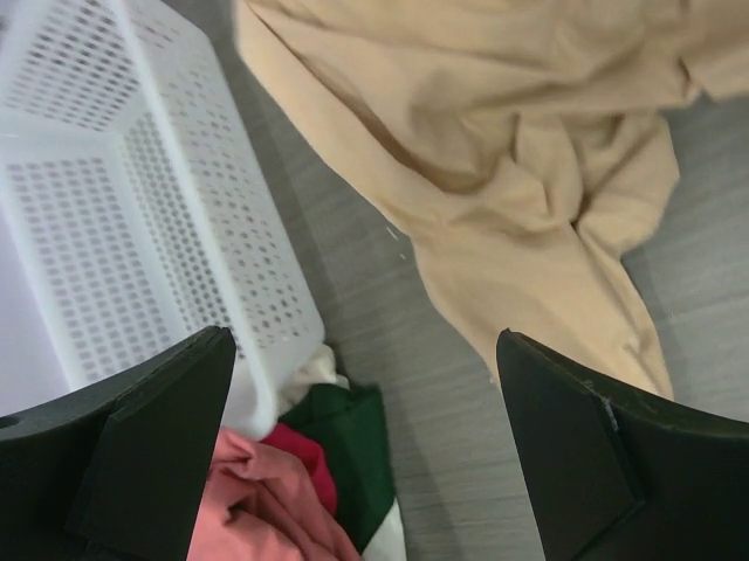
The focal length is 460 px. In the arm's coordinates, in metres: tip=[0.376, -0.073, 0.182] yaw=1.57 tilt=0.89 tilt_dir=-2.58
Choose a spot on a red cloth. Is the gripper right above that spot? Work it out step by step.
Red cloth: pixel (284, 438)
Spot straight below the gripper: (483, 290)
Offset right in the picture ≈ -0.144 m
Offset up in the picture ≈ -0.124 m
Picture right, in the arm's axes = (cos(yaw), sin(yaw)) = (cos(1.57), sin(1.57)) = (0.001, 1.000)
Picture up, in the arm's axes = (-sin(yaw), cos(yaw)) = (-1.000, 0.001)
Move = offset right · picture right + offset up · picture up = -0.144 · (0.001, 1.000) + (-0.124) · (-1.000, 0.001) = (0.124, -0.144) m
New position = tip + move = (0.376, -0.073) + (0.124, -0.144) = (0.500, -0.217) m
Distance to move = √(0.124² + (-0.144)²) = 0.190 m
Lined up (within 0.02 m)? 0.190 ≥ 0.02, so no
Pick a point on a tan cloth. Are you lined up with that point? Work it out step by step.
Tan cloth: pixel (497, 125)
Spot straight below the gripper: (483, 290)
Offset right in the picture ≈ 0.007 m
Offset up in the picture ≈ 0.083 m
Picture right, in the arm's axes = (cos(yaw), sin(yaw)) = (cos(1.57), sin(1.57)) = (0.001, 1.000)
Picture up, in the arm's axes = (-sin(yaw), cos(yaw)) = (-1.000, 0.001)
Move = offset right · picture right + offset up · picture up = 0.007 · (0.001, 1.000) + 0.083 · (-1.000, 0.001) = (-0.083, 0.007) m
New position = tip + move = (0.376, -0.073) + (-0.083, 0.007) = (0.293, -0.066) m
Distance to move = √((-0.083)² + 0.007²) = 0.083 m
Lined up (within 0.02 m)? 0.083 ≥ 0.02, so no
